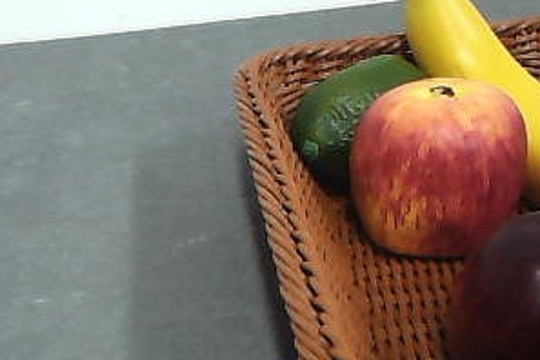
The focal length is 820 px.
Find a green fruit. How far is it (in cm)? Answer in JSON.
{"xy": [326, 122], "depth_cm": 37.9}
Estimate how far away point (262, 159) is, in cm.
33.7
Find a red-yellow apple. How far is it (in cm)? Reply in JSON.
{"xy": [439, 150], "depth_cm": 31.1}
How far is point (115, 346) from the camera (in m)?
0.337
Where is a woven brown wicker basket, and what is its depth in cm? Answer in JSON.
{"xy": [366, 308], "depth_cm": 32.3}
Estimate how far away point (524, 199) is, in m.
0.367
